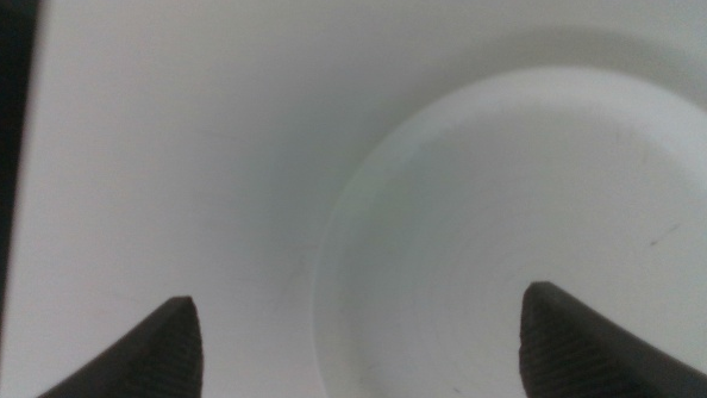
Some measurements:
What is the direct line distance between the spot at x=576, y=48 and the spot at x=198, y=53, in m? Somewhere around 0.152 metres.
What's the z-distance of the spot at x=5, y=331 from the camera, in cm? Around 22.7 centimetres.
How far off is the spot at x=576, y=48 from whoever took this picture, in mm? Roughly 216 millimetres.
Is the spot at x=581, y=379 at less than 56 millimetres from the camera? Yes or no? No.
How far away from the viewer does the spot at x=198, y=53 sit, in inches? Its depth is about 8.7 inches.
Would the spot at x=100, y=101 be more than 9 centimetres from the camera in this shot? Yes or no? Yes.
